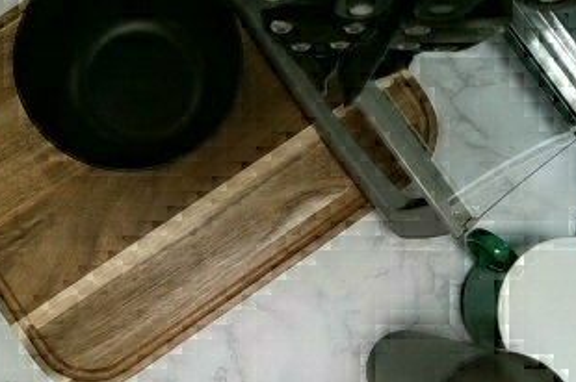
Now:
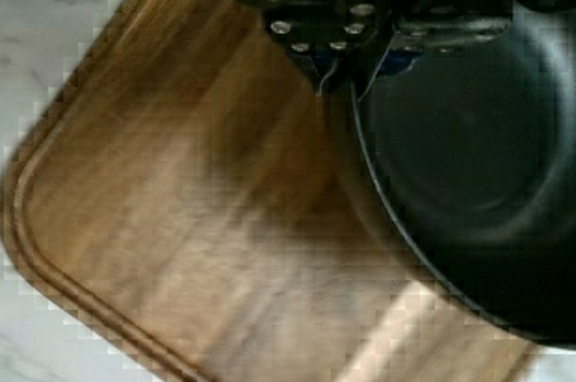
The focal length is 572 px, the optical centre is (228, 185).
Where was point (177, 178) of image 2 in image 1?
[13, 118]
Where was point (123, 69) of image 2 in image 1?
[7, 40]
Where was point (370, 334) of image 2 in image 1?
[100, 264]
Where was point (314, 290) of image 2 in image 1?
[74, 221]
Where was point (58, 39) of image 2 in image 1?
out of view
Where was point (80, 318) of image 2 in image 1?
out of view
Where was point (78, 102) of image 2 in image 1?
out of view
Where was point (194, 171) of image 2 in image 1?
[25, 117]
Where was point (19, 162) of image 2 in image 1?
out of view
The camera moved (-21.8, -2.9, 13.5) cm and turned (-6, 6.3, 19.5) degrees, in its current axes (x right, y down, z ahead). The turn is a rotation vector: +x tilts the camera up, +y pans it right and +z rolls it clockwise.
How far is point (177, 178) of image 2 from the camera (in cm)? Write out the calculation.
Same point in image 1: (13, 118)
Lens distortion: small
With the camera's turn undone = (13, 118) rotated by (6, -6.3, -19.5) degrees = (-85, 145)
Shift in x = -85 − 177 = -262 px
Pixels from centre = -85 − 228 = -313 px
Depth = (focal length × move right − pixels from centre × move ahead) ÷ shift = (572 × (-21.8) − (-313) × 13.5) ÷ (-262) = (-12469.6 − (-4225.5)) ÷ (-262) = -8244.1 ÷ (-262) = 31.5 cm
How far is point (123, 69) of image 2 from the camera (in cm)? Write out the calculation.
Same point in image 1: (7, 40)
Lens distortion: small
With the camera's turn undone = (7, 40) rotated by (6, -6.3, -19.5) degrees = (-125, 67)
Shift in x = -125 − 123 = -248 px
Pixels from centre = -125 − 228 = -353 px
Depth = (focal length × move right − pixels from centre × move ahead) ÷ shift = (572 × (-21.8) − (-353) × 13.5) ÷ (-248) = (-12469.6 − (-4765.5)) ÷ (-248) = -7704.1 ÷ (-248) = 31.1 cm
